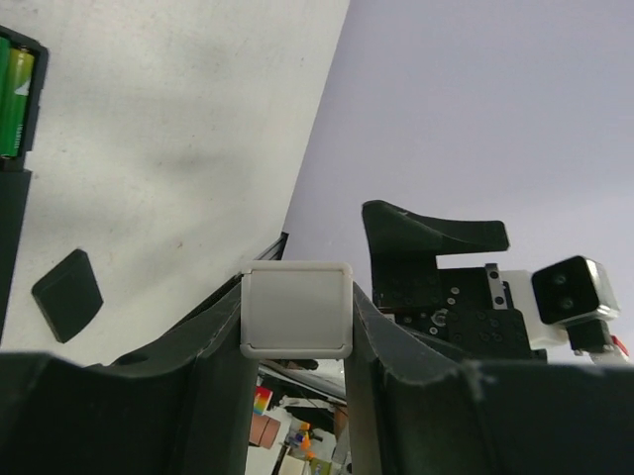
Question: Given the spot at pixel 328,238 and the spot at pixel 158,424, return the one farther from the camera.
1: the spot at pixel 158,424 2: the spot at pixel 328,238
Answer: 2: the spot at pixel 328,238

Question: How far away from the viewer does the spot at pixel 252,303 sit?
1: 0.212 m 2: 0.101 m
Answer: 2: 0.101 m

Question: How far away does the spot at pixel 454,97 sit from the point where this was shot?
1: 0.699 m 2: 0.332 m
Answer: 1: 0.699 m

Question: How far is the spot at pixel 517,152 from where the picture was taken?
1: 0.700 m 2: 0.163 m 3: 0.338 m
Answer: 1: 0.700 m

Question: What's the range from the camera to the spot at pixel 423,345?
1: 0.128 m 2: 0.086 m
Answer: 2: 0.086 m

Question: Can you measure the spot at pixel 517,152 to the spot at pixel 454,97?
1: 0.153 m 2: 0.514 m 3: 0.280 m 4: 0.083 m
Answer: 1: 0.153 m

